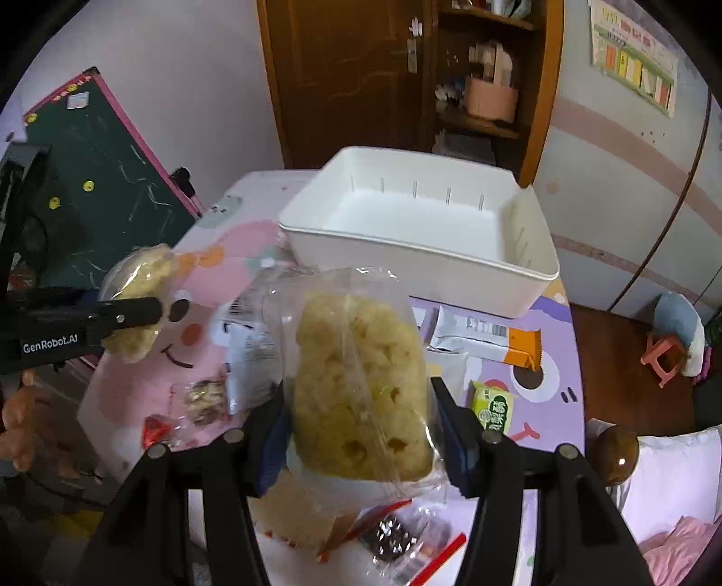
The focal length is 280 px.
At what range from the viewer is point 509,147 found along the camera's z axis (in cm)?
78.3

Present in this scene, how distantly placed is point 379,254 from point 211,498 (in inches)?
10.06

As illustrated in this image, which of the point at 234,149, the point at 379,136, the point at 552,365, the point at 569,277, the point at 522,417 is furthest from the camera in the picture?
the point at 379,136

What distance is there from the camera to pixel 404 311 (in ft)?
0.362

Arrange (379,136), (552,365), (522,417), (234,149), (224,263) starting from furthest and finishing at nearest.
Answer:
(379,136)
(234,149)
(224,263)
(552,365)
(522,417)

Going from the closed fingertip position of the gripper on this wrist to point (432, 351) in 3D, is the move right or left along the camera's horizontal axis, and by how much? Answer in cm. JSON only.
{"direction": "right", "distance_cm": 6.8}

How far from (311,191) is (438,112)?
2.555ft

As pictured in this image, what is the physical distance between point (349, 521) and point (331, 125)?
167.3 centimetres

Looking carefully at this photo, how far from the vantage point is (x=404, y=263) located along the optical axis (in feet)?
0.900

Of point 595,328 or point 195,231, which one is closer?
point 195,231

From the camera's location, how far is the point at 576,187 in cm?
67.2

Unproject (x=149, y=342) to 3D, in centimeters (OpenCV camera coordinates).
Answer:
(-14.5, 2.2, 14.6)

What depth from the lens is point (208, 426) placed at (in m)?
0.236

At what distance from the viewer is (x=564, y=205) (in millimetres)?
743

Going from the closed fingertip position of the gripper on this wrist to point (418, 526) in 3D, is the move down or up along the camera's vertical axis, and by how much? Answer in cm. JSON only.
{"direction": "down", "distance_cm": 14.6}

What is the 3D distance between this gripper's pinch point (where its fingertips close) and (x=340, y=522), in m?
0.135

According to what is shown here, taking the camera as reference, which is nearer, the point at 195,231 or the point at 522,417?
the point at 522,417

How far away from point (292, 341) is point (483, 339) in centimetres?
21.6

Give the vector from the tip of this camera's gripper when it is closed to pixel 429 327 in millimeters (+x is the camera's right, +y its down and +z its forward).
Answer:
(72, -18, 164)

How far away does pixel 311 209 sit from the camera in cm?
34.9

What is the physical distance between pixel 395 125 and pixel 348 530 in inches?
62.75

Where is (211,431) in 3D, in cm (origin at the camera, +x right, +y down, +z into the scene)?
(-15.4, 12.4, 23.3)

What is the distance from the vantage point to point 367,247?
0.272 meters

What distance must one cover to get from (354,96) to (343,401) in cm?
156.5

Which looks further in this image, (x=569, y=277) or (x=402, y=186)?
(x=569, y=277)

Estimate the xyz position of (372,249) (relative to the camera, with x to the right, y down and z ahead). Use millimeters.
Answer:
(10, -61, 271)

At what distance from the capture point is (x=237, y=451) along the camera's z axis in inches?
2.62
